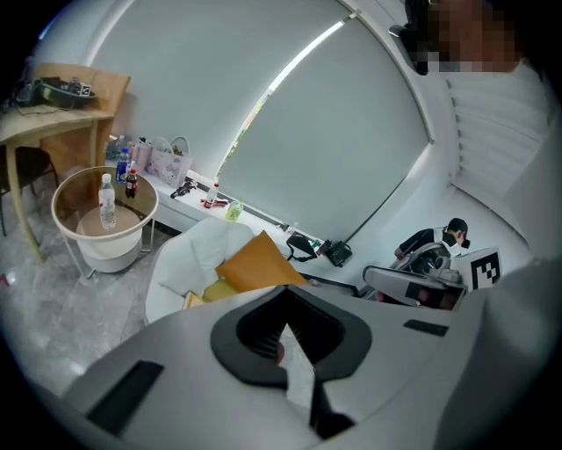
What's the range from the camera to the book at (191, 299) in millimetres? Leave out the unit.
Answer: 454
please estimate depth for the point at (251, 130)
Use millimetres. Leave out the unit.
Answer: 816
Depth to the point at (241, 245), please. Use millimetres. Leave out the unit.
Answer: 798
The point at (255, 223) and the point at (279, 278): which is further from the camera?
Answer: point at (255, 223)
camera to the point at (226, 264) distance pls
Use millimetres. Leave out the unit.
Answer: 676
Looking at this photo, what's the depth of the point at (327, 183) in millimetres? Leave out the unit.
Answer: 1161
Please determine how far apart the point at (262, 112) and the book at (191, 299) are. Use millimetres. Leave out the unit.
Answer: 1157
